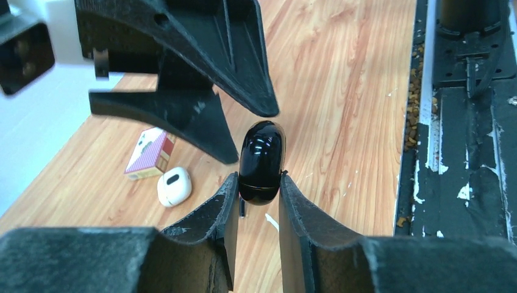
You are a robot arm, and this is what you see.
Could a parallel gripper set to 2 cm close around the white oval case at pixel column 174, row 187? No
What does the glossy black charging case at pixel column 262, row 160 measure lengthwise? 4.4 cm
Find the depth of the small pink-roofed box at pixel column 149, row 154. 40.5 cm
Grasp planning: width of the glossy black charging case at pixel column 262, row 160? 2.2 cm
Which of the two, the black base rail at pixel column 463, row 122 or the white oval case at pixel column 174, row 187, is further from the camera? The white oval case
